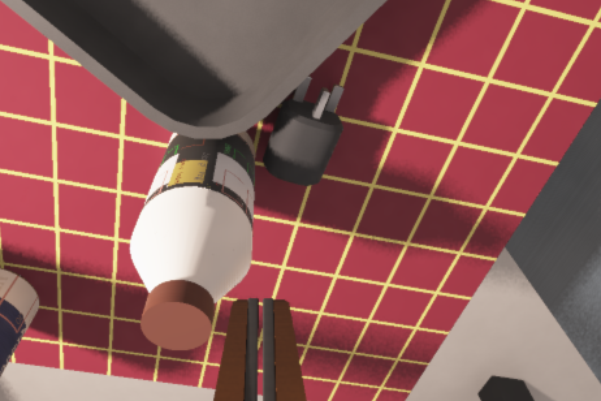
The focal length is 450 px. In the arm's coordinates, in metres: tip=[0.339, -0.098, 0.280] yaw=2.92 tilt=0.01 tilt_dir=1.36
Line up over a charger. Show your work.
Charger: at (305, 136)
Where the gripper would land: (263, 51)
Error right in the picture: about 0.026 m
Error up in the picture: about -0.041 m
Picture right, in the arm's axes = (cos(yaw), sin(yaw)) = (cos(2.92), sin(2.92)) = (-0.976, 0.220)
Picture up, in the arm's axes = (-sin(yaw), cos(yaw)) = (-0.220, -0.976)
Move = error right * picture right + error up * picture up = 0.026 * (-0.976, 0.220) + (-0.041) * (-0.220, -0.976) = (-0.016, 0.046) m
Goal = tip + move = (0.339, -0.098) + (-0.016, 0.046) = (0.323, -0.052) m
Length of the move = sqrt((-0.016)^2 + 0.046^2) = 0.049 m
Lined up before the move (within 0.02 m)? 0.049 >= 0.02, so no
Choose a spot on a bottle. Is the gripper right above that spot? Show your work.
Bottle: at (194, 236)
Where the gripper would land: (263, 51)
Error right in the picture: about -0.032 m
Error up in the picture: about -0.051 m
Picture right, in the arm's axes = (cos(yaw), sin(yaw)) = (cos(2.92), sin(2.92)) = (-0.976, 0.220)
Picture up, in the arm's axes = (-sin(yaw), cos(yaw)) = (-0.220, -0.976)
Move = error right * picture right + error up * picture up = -0.032 * (-0.976, 0.220) + (-0.051) * (-0.220, -0.976) = (0.042, 0.043) m
Goal = tip + move = (0.339, -0.098) + (0.042, 0.043) = (0.381, -0.055) m
Length of the move = sqrt(0.042^2 + 0.043^2) = 0.060 m
Lined up (within 0.02 m)? 0.060 >= 0.02, so no
